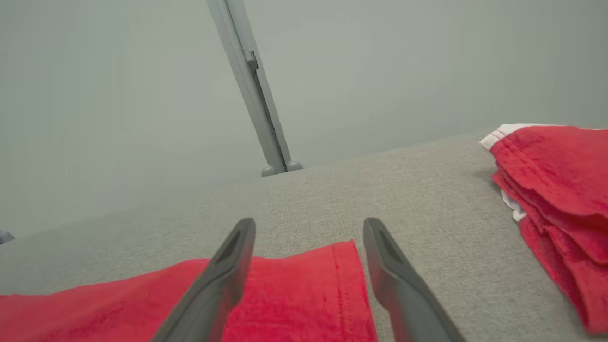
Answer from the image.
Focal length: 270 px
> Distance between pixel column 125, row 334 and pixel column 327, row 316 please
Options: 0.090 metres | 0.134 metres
0.134 metres
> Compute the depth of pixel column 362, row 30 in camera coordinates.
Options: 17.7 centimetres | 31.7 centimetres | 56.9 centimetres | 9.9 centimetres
56.9 centimetres
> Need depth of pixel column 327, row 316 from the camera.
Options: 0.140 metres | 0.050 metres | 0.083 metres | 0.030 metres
0.140 metres
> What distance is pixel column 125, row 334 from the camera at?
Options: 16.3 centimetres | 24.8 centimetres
16.3 centimetres
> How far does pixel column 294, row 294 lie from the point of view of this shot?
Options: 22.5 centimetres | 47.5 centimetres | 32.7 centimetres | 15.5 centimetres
15.5 centimetres
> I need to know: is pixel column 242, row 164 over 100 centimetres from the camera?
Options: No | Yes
No
